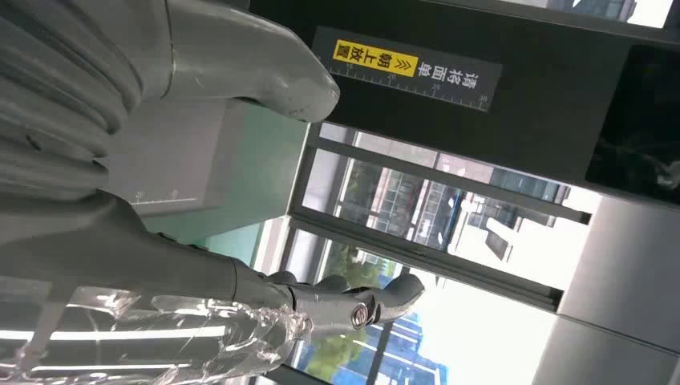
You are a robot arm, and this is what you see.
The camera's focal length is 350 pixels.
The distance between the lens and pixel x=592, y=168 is 32.9 cm.
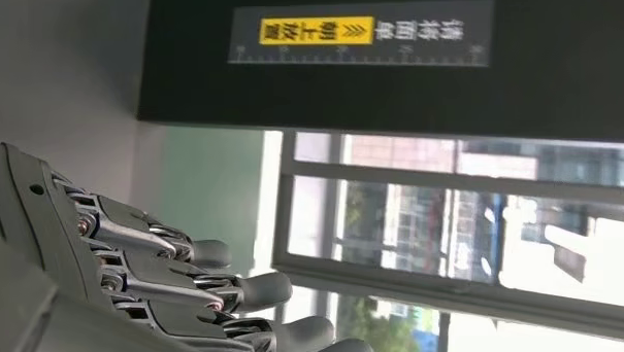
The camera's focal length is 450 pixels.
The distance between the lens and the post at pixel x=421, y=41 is 32.7 cm.
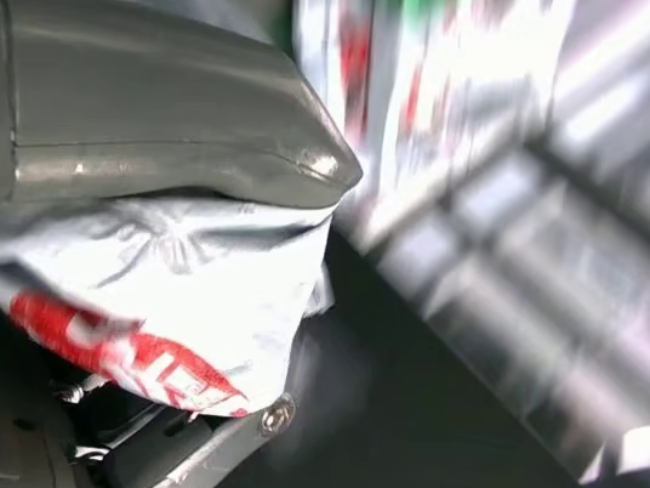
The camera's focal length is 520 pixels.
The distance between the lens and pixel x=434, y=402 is 23.3 cm.
